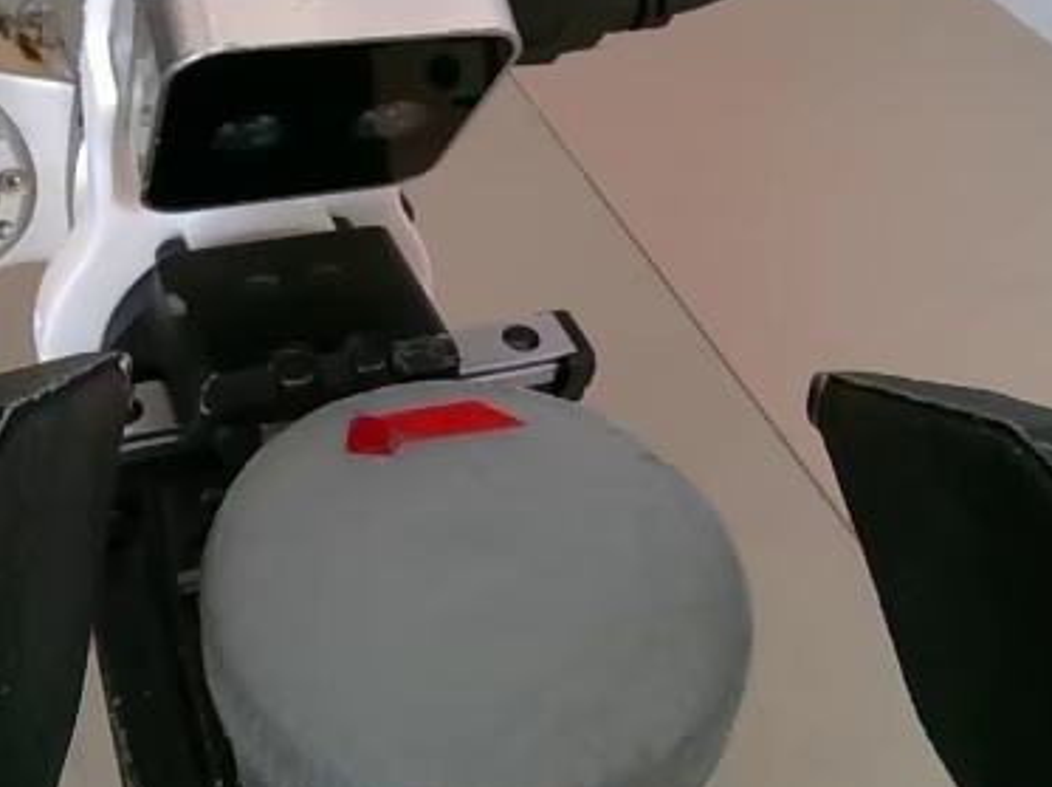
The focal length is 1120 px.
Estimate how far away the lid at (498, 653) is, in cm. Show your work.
True size ≈ 4.6 cm
Opposite edges: (203, 561), (730, 726)
Size in the image = sqrt((730 - 203)^2 + (726 - 561)^2) = 552 px
Distance from the camera = focal length * true size / size in the image = 1120 * 4.6 / 552 = 9.3 cm
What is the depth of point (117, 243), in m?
0.154
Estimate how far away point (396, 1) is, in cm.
11.6
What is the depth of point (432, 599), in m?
0.092
